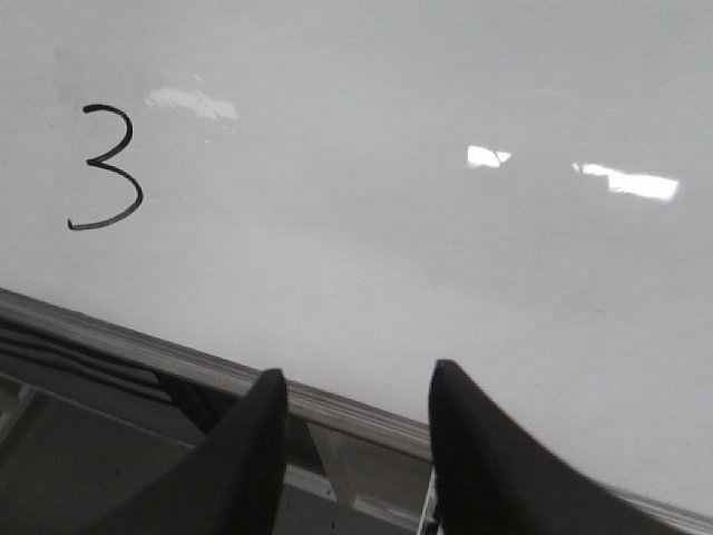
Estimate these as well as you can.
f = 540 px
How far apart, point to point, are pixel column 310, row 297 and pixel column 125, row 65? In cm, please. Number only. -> 15.8
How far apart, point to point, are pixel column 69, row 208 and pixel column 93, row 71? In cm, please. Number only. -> 8.4
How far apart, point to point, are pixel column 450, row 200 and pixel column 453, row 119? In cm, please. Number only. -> 3.7
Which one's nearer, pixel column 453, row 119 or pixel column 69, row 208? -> pixel column 453, row 119
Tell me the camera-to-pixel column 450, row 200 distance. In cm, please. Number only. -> 26.0
